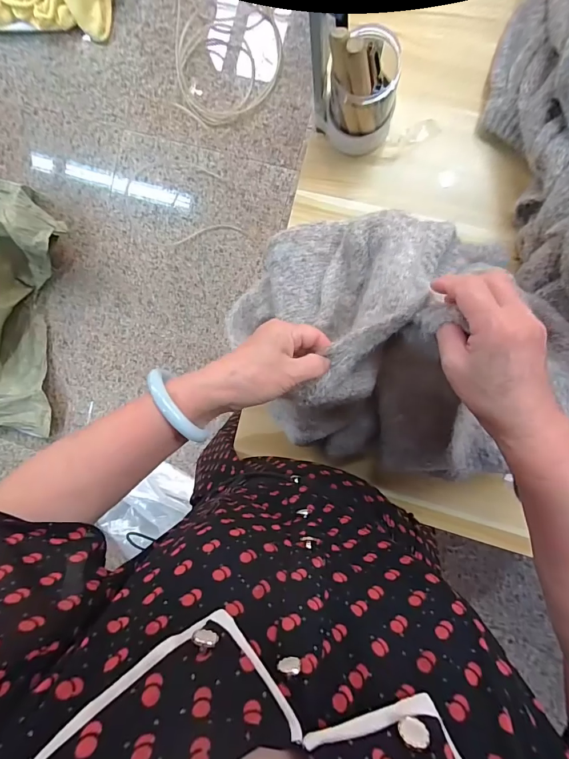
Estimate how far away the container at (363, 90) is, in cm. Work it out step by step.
Opposite edges: (366, 25), (360, 155)
Actual size ≈ 14.7 cm
Size in the image = sqrt((366 - 360)^2 + (155 - 25)^2) = 130 px
Focal length ≈ 380 px
Depth = focal length * actual size / size in the image = 380 * 14.7 / 130 = 43.0 cm
